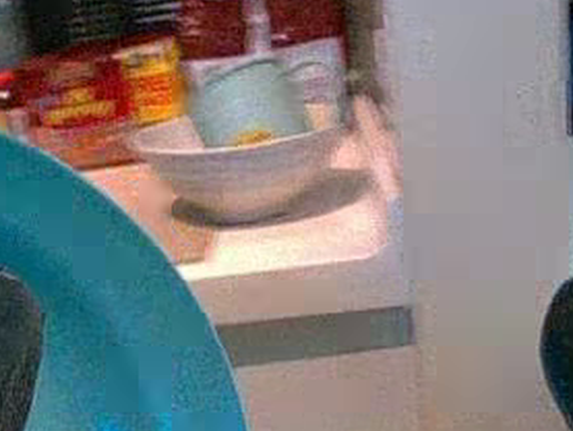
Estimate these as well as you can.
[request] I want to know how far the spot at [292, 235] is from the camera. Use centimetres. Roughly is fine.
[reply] 54 cm
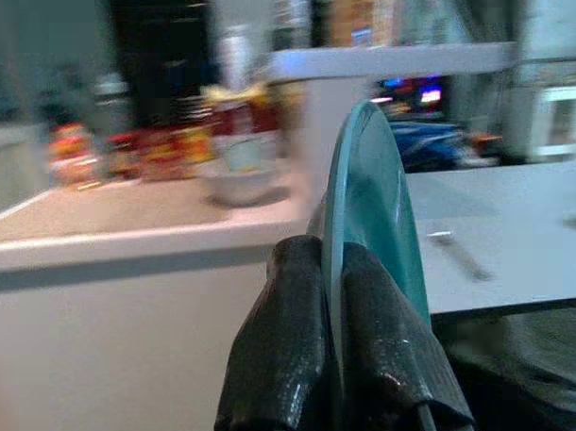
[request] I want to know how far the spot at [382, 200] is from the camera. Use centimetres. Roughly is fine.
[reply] 20 cm
